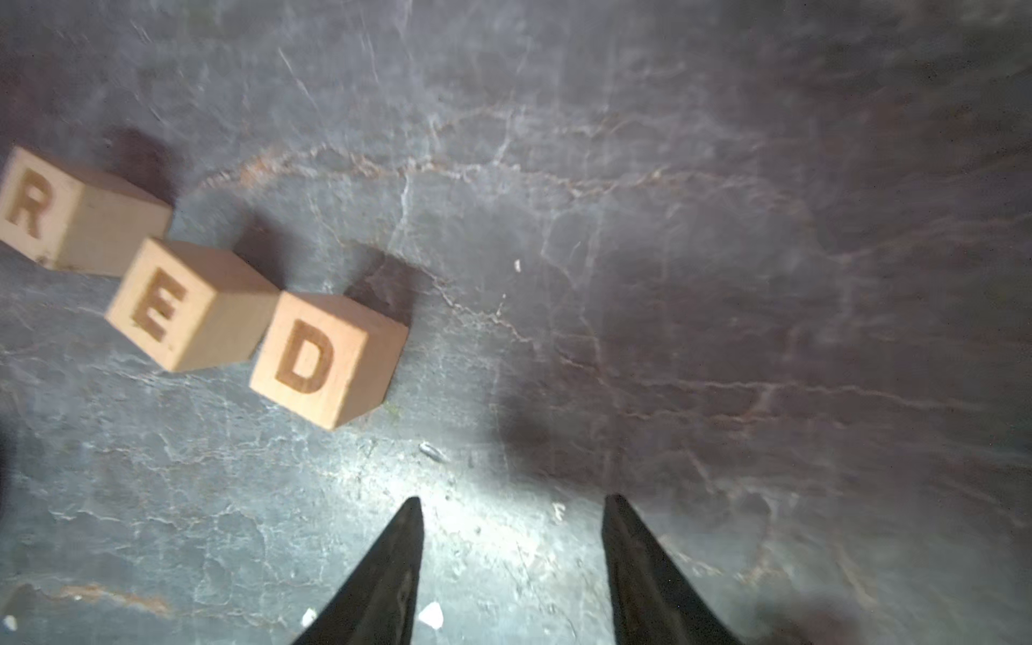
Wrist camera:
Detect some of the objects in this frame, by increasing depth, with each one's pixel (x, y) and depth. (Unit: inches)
- wooden letter block: [330, 360]; 4.2 in
- wooden letter block: [187, 306]; 4.4 in

